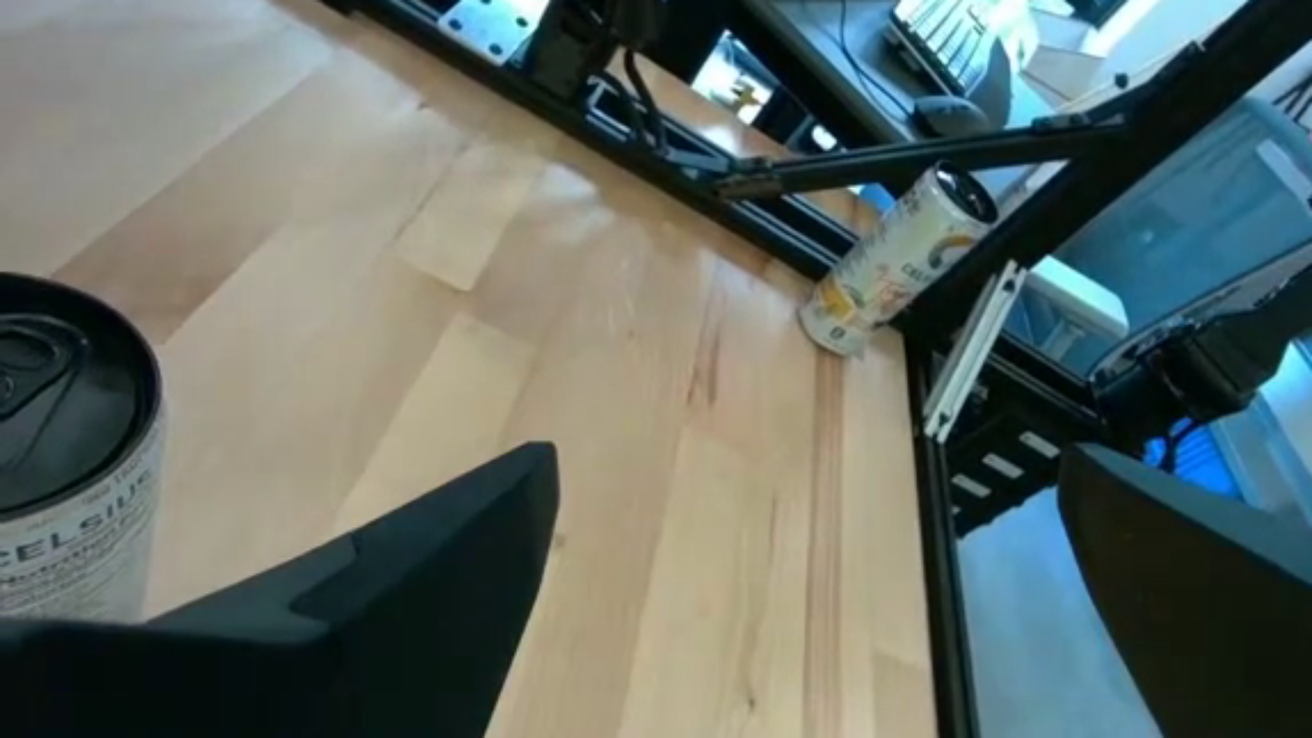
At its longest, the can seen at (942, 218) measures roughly 15.8 centimeters.
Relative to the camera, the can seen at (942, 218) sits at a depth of 47.3 centimeters.
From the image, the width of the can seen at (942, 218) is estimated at 5.2 centimeters.
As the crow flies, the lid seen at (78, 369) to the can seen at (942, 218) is 42.8 centimeters.
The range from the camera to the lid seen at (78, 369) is 14.4 centimeters.
